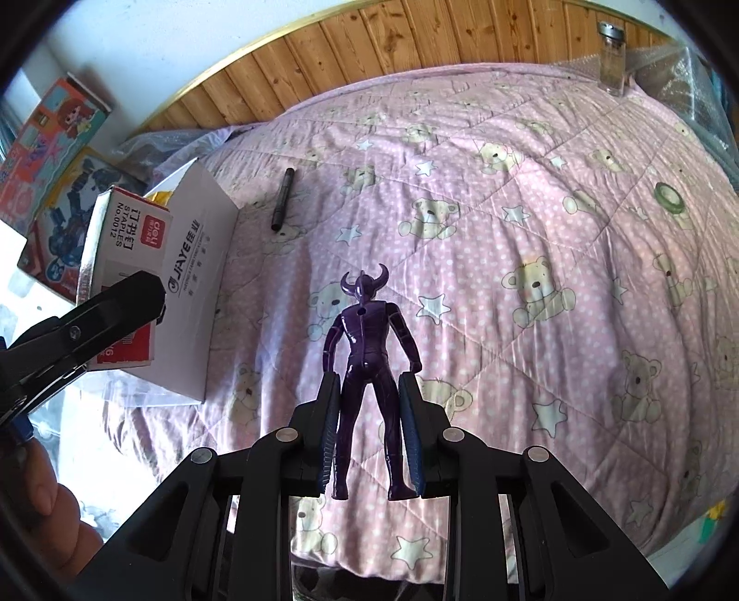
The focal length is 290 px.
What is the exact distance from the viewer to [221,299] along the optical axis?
1.041ft

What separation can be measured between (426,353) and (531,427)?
0.098 m

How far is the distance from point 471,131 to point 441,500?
0.420 metres

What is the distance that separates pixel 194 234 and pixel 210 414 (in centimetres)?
20.8

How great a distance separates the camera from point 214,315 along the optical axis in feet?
1.011

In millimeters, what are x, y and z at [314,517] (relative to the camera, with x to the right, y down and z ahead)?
(-39, 160, 171)

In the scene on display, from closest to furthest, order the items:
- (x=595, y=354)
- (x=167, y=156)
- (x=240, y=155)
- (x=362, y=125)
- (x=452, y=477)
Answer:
(x=452, y=477) → (x=595, y=354) → (x=362, y=125) → (x=240, y=155) → (x=167, y=156)

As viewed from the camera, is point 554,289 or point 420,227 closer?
point 554,289

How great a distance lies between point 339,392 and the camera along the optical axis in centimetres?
11.5

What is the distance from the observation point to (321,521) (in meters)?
0.167

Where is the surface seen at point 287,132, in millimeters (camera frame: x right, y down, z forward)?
(-168, -372, 514)

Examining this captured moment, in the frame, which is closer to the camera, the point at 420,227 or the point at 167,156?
the point at 420,227

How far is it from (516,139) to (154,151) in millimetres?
941

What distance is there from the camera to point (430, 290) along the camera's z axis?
23.6cm

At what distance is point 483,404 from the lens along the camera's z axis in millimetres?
178

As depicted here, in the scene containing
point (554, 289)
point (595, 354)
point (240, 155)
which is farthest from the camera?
point (240, 155)

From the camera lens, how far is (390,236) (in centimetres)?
27.9

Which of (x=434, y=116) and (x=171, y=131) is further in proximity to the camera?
(x=171, y=131)

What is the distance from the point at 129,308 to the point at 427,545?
0.699 feet

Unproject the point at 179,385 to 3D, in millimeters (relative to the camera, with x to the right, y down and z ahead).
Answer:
(-183, 78, 229)

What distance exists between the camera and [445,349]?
0.682 ft

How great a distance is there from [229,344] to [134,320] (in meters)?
0.218

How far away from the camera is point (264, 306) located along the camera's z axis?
28.2 centimetres
